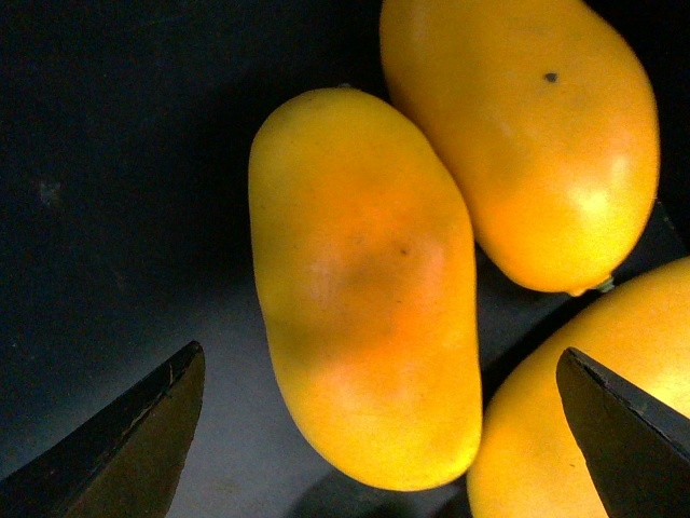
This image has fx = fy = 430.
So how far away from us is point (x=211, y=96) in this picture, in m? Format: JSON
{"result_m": 0.15}

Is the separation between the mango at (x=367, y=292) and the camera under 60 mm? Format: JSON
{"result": false}

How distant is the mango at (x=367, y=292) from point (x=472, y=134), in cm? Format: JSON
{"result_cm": 5}

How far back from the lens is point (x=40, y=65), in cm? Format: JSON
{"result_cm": 14}

